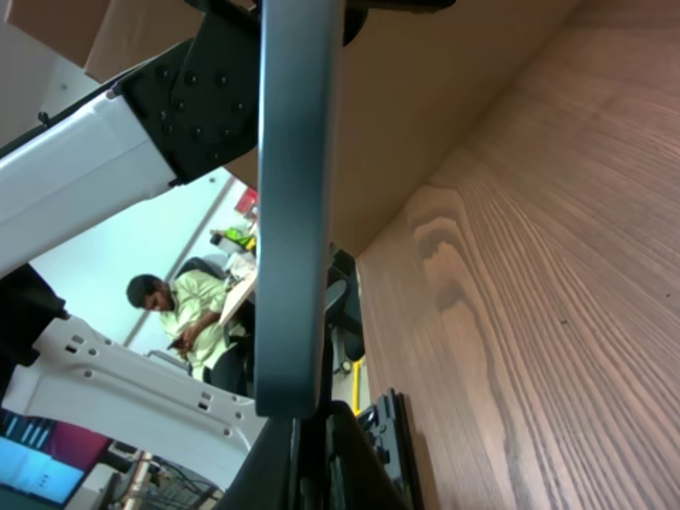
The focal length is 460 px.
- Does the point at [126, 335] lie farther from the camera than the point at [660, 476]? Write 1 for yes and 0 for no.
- 1
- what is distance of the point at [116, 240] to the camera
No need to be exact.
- Close to 96 inches.
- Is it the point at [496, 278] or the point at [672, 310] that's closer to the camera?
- the point at [672, 310]
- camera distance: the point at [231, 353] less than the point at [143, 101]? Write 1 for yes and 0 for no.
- 0
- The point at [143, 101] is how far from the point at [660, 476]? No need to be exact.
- Roughly 14 inches in a straight line.
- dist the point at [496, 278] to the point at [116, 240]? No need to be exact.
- About 94 inches, straight-line.
